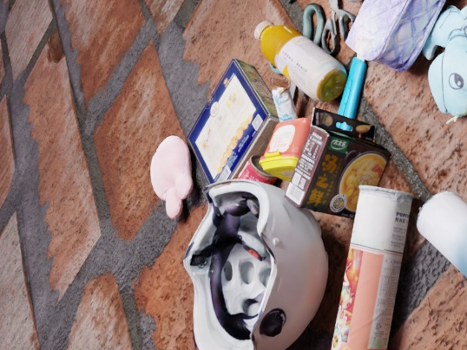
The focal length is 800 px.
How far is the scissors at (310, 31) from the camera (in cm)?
128.2
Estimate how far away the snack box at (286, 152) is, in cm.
116.9
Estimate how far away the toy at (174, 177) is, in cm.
145.4
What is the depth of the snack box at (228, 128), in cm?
134.2
